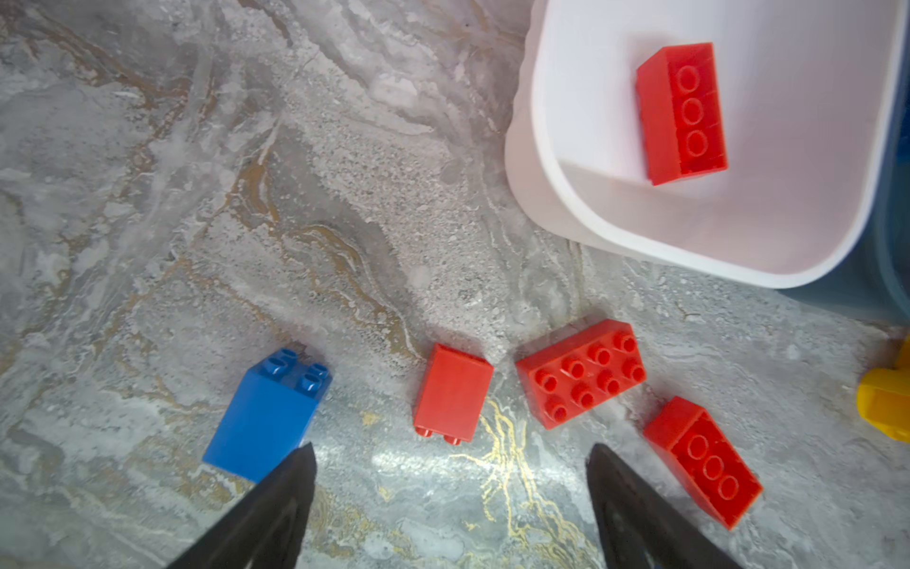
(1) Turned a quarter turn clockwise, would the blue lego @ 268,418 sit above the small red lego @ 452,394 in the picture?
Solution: Yes.
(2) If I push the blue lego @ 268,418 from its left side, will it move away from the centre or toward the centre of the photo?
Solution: Toward the centre.
